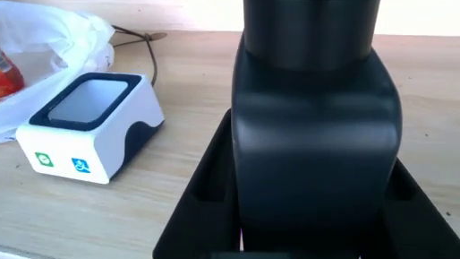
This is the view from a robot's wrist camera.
Q: Does the white barcode scanner at [83, 136] measure less than 0.24 m from side to side? Reply YES or NO.
A: YES
Q: Which one's nearer, the white shopping bag at [52, 38] or the white barcode scanner at [83, 136]?
A: the white barcode scanner
